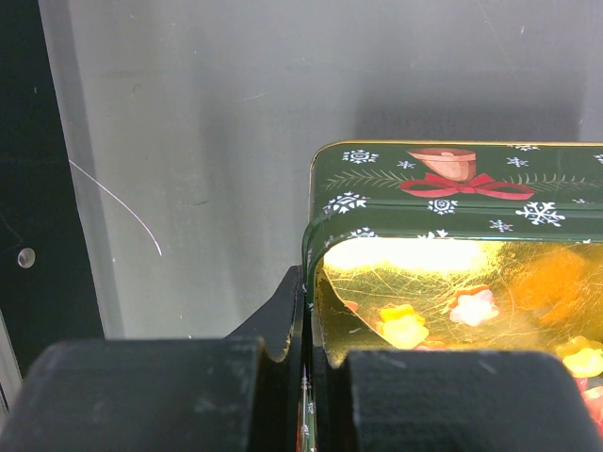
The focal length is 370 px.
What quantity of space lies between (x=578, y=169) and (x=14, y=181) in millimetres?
199

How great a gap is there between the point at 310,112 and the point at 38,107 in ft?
0.388

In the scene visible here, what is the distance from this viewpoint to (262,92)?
0.183 metres

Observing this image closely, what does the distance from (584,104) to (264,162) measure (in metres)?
0.168

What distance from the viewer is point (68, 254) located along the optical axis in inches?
6.63

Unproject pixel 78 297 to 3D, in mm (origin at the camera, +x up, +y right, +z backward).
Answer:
(-34, -110, -176)

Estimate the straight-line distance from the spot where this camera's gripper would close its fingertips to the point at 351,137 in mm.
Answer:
81

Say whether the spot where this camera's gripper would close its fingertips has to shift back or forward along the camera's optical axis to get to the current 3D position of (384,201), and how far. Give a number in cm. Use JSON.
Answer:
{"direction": "back", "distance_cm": 4.0}

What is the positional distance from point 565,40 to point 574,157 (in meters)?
0.096

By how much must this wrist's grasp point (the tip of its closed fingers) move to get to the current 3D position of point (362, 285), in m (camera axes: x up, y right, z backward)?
(-0.009, 0.026, -0.027)

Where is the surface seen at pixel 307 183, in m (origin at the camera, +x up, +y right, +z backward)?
(0.023, 0.001, -0.198)

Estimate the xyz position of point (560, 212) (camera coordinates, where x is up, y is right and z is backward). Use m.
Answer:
(0.004, 0.072, -0.104)

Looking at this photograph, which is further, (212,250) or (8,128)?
(212,250)

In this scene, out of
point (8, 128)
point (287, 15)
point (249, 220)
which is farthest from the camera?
point (249, 220)

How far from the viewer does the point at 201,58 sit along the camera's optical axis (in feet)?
0.582

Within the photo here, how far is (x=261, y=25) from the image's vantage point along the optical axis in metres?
0.174

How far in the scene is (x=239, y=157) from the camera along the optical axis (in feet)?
0.633

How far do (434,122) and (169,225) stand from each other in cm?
15.3

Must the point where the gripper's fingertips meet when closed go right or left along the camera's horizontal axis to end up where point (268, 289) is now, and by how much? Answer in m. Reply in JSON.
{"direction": "left", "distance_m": 0.024}

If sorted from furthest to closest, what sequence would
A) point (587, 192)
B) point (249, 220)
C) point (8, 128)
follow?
point (249, 220) → point (8, 128) → point (587, 192)

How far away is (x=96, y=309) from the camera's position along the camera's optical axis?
0.190m

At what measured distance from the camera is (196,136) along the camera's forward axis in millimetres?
189

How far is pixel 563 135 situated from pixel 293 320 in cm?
18.8

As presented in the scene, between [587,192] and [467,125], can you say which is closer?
[587,192]

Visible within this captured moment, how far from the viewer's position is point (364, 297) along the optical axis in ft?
0.587

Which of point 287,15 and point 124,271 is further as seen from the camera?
point 124,271

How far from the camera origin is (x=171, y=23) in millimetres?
172
